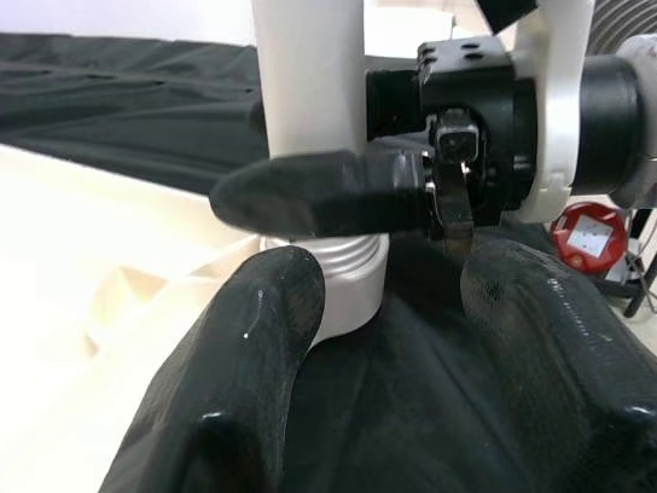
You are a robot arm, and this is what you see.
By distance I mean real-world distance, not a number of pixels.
straight-line distance pixel (30, 123) to pixel (232, 353):
0.404 meters
straight-line distance pixel (423, 209) to pixel (371, 187):
0.017 meters
straight-line distance pixel (452, 330) to pixel (443, 465):
0.060 meters
camera range to pixel (232, 353):
0.063 meters
farther from viewpoint pixel (443, 465) vs pixel (452, 330):
pixel (452, 330)
pixel (30, 123) vs pixel (423, 209) closest:
pixel (423, 209)
pixel (624, 288) z distance from camera:
0.936 meters
pixel (371, 187) camera range:
0.139 meters
